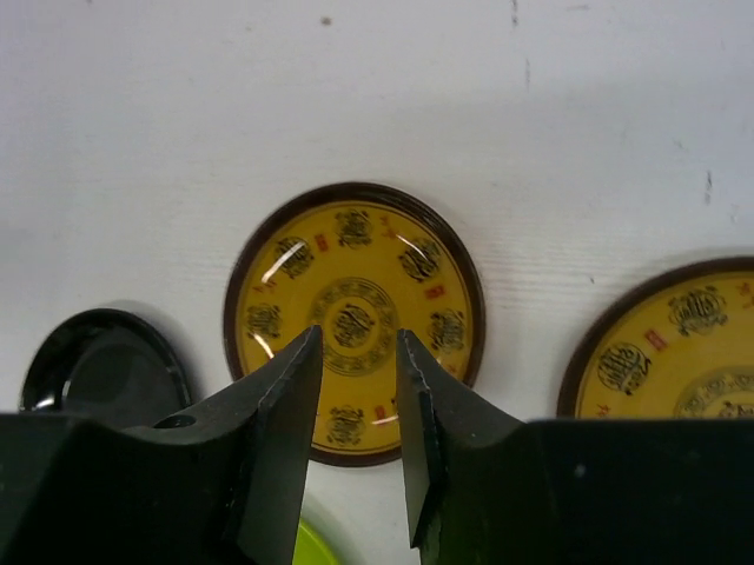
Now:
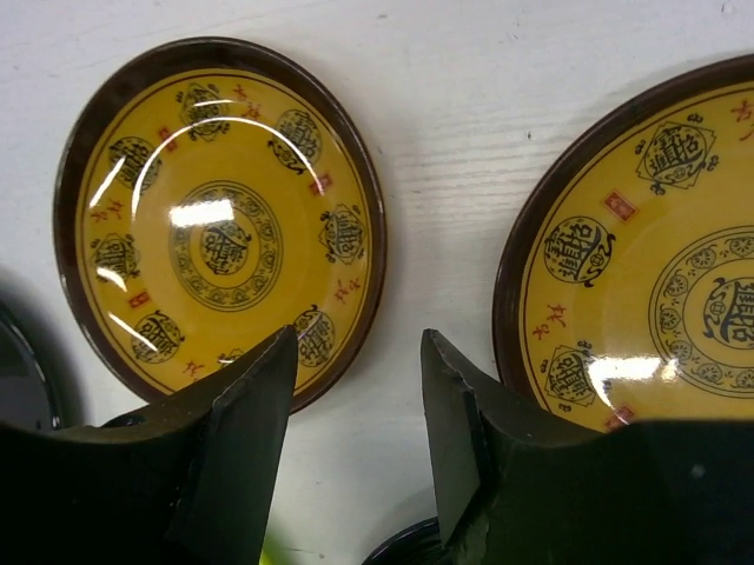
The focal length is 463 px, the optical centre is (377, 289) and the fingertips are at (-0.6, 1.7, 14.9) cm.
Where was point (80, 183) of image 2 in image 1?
[250, 263]
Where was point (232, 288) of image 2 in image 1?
[352, 358]
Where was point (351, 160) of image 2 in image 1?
[462, 279]
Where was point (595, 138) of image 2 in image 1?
[641, 291]
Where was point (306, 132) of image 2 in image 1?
[430, 254]
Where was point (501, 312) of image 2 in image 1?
[563, 405]
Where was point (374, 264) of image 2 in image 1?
[471, 356]
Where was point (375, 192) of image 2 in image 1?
[480, 304]
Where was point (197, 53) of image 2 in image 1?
[359, 191]
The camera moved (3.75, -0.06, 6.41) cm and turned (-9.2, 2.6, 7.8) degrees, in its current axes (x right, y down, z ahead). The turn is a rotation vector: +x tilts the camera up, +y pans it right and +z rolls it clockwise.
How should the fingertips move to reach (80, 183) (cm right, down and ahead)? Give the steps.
In image 1: (250, 263)
Lens distortion: small
Corrected for the turn = (250, 263) rotated by (9.2, -2.6, -7.8) degrees = (217, 206)
Shift in x = 217 - 80 = 137 px
Pixels from centre = 217 - 377 = -160 px
Depth = (focal length · move right - pixels from centre · move ahead) / shift = (463 · 3.75 - (-160) · 6.41) / 137 = (1736.25 - (-1025.6)) / 137 = 2761.85 / 137 = 20.2 cm
Right of the camera ≈ -13.1 cm
Down from the camera ≈ -4.7 cm
From the fingertips = (right, down, depth) - fingertips = (-13.1, -4.7, 20.2) - (-0.6, 1.7, 14.9) = (-12.5, -6.4, 5.3) cm
If I closed now, would that point be between the fingertips? no
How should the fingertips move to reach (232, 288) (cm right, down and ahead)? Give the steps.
In image 1: (352, 358)
Lens distortion: small
Corrected for the turn = (352, 358) rotated by (9.2, -2.6, -7.8) degrees = (336, 288)
Shift in x = 336 - 232 = 104 px
Pixels from centre = 336 - 377 = -41 px
Depth = (focal length · move right - pixels from centre · move ahead) / shift = (463 · 3.75 - (-41) · 6.41) / 104 = (1736.25 - (-262.81)) / 104 = 1999.06 / 104 = 19.2 cm
Right of the camera = (x - centre x) · depth / focal length = (232 - 377) · 19.2 / 463 = -6.0 cm
Down from the camera = (y - centre y) · depth / focal length = (288 - 289) · 19.2 / 463 = 0.0 cm
From the fingertips = (right, down, depth) - fingertips = (-6.0, 0.0, 19.2) - (-0.6, 1.7, 14.9) = (-5.4, -1.7, 4.3) cm
If I closed now, would that point be between the fingertips? no
